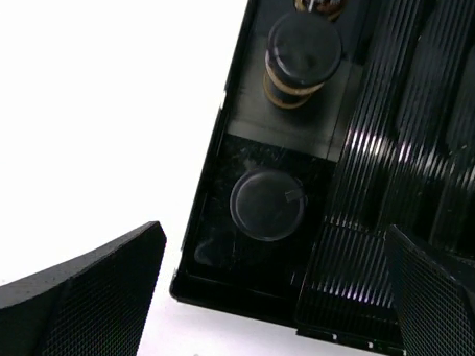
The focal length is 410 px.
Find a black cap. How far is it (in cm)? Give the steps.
Position in the image: (267, 200)
Opposite edges: (230, 195), (302, 213)
Span in the image = sqrt((302 - 230)^2 + (213 - 195)^2) = 74 px
Real span ≈ 3.9 cm
Distance = focal length * real span / span in the image = 410 * 3.9 / 74 = 21.6 cm
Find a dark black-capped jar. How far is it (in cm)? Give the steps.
Position in the image: (303, 57)
Opposite edges: (265, 56), (337, 66)
Span in the image = sqrt((337 - 265)^2 + (66 - 56)^2) = 73 px
Real span ≈ 3.9 cm
Distance = focal length * real span / span in the image = 410 * 3.9 / 73 = 21.9 cm
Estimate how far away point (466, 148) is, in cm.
32.6
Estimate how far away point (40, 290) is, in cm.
8.5
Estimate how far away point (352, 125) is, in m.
0.317
